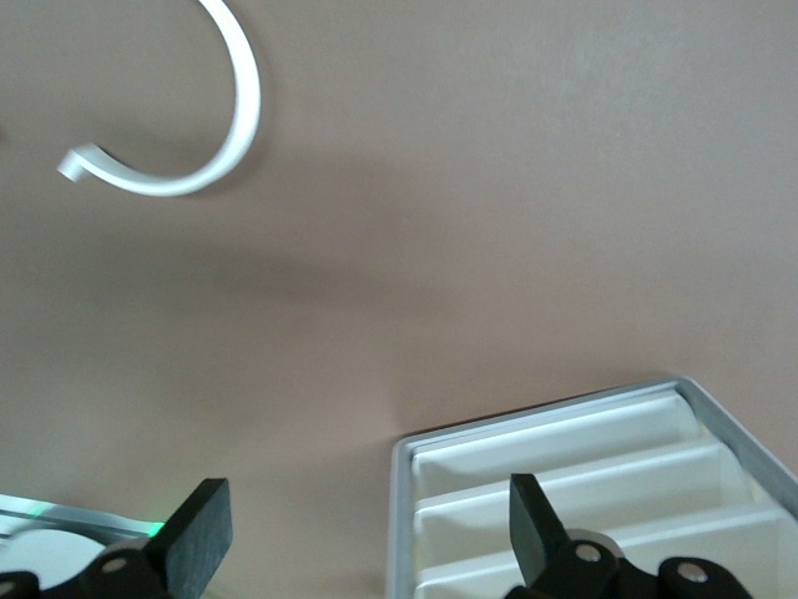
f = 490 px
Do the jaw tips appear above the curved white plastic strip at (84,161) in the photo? No.
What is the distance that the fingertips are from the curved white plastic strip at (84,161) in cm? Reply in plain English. Straight-line range from the fingertips to the curved white plastic strip at (84,161): 34.8 cm.
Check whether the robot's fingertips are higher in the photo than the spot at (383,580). Yes.
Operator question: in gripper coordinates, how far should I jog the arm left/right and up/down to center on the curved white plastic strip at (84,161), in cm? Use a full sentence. To center the curved white plastic strip at (84,161) on the tool axis, the gripper moves 23.1 cm left and 15.3 cm up.
